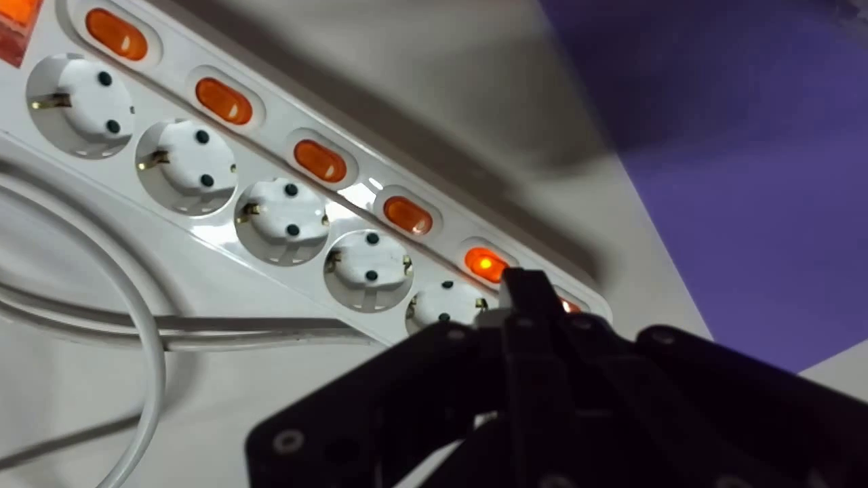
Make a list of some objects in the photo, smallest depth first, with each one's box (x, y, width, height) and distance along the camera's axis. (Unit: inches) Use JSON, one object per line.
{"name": "white power strip", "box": [0, 0, 612, 344], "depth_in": 8.0}
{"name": "white power cable", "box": [0, 174, 165, 314], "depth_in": 9.3}
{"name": "purple sheet", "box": [542, 0, 326, 371], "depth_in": 9.4}
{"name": "white power cable", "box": [0, 299, 372, 53], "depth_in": 10.1}

